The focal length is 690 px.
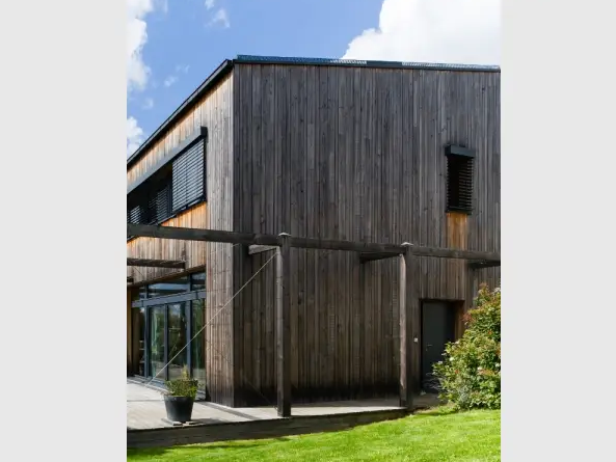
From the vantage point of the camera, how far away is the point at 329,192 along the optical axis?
948 centimetres

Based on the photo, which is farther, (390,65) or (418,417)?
(390,65)

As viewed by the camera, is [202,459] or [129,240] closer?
[202,459]

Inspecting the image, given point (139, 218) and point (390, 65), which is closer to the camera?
point (390, 65)

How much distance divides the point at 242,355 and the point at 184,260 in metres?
2.22

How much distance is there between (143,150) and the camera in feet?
41.6

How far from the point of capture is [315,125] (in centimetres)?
941

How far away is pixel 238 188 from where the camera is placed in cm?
878

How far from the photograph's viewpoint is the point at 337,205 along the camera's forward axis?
952cm

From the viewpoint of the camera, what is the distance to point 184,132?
1063cm

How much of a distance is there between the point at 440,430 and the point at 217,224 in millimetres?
4151

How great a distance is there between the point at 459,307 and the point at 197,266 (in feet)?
13.4

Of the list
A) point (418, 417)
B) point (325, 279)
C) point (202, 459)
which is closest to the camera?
point (202, 459)

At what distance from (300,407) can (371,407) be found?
87 centimetres

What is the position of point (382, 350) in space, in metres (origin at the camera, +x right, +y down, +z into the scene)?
(1.05, 1.67, 9.70)

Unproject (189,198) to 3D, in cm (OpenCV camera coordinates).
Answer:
(-176, -48, 1029)

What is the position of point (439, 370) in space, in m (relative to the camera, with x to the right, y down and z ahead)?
(1.64, 1.73, 8.59)

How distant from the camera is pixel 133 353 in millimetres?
12765

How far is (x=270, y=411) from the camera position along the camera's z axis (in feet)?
26.5

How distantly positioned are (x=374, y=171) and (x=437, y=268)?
72.8 inches

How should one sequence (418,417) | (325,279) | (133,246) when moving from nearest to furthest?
(418,417)
(325,279)
(133,246)

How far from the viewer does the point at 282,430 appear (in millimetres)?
7222

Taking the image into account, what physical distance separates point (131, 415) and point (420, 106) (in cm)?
592
